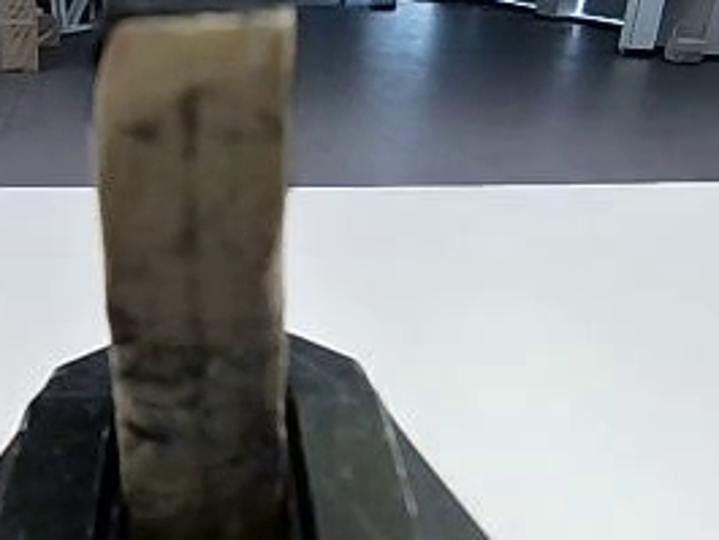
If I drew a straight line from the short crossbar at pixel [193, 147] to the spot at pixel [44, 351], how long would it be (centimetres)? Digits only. 25.6
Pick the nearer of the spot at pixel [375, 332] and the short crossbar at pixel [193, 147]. short crossbar at pixel [193, 147]
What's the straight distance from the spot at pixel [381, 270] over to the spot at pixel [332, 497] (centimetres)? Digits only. 32.7
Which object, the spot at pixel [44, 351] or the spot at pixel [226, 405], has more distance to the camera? spot at pixel [44, 351]
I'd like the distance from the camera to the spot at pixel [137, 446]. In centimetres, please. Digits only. 6.1
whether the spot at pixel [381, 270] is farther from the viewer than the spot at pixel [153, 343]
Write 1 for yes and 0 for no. 1
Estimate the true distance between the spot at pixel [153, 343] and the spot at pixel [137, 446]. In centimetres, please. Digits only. 0.9
